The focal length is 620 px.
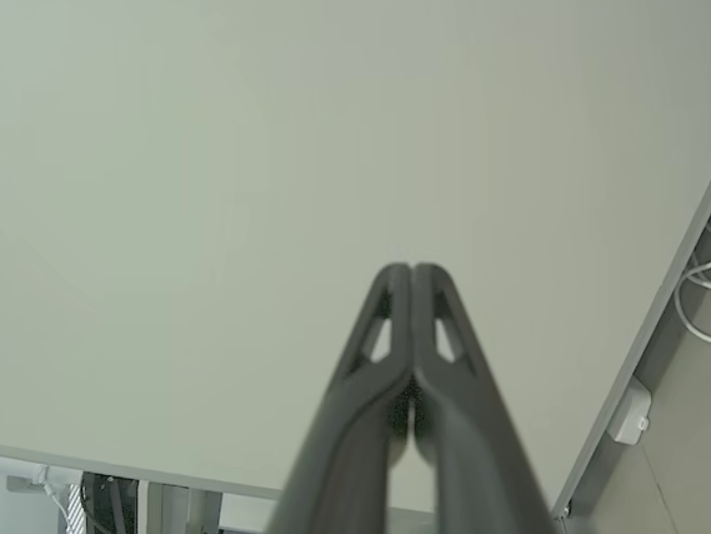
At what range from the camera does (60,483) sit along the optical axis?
46.43 inches

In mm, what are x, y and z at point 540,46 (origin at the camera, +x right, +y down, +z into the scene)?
(205, -245, 654)

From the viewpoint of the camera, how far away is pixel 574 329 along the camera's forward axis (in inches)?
32.77

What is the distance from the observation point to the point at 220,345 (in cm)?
87.1

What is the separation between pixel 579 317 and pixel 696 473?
0.837 ft

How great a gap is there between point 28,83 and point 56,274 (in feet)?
0.808

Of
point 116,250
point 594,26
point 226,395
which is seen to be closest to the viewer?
point 594,26

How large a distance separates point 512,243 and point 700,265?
0.900 feet

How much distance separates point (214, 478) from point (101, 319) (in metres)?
0.317

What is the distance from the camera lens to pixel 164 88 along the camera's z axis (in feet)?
2.305

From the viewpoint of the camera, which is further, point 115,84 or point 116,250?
point 116,250

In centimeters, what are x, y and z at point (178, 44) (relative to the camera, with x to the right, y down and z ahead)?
(-19.1, -24.2, 67.8)

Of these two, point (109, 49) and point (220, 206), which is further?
point (220, 206)

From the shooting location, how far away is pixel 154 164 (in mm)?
747

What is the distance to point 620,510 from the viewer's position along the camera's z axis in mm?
946

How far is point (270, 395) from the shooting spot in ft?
2.994

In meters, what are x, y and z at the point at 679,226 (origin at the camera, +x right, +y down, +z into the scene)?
(0.418, -0.052, 0.750)

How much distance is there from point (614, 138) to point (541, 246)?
0.162 metres

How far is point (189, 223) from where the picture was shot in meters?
0.783

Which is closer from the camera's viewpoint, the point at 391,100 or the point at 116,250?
the point at 391,100

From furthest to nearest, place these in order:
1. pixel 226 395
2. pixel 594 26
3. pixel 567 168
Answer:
pixel 226 395 > pixel 567 168 > pixel 594 26

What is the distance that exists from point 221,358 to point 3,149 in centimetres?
37.2

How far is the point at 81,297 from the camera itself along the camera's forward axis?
0.844 m
